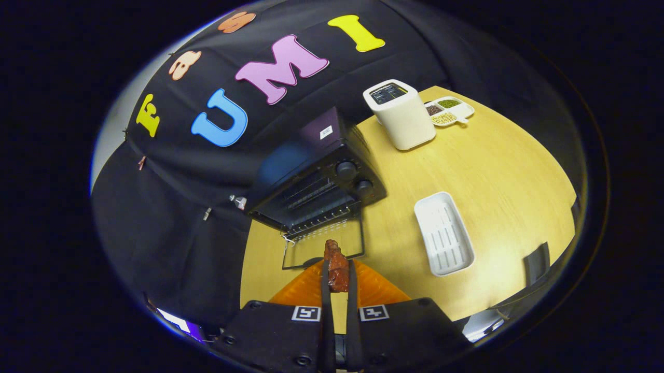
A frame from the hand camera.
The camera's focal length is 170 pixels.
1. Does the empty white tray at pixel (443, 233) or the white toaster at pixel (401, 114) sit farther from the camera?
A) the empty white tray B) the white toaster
B)
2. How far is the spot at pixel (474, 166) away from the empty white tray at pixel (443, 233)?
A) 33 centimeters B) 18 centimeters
B)
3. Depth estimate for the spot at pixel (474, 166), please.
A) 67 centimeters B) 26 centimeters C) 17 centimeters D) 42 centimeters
B)
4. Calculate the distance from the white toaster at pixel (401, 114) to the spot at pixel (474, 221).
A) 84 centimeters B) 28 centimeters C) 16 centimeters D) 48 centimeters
B)
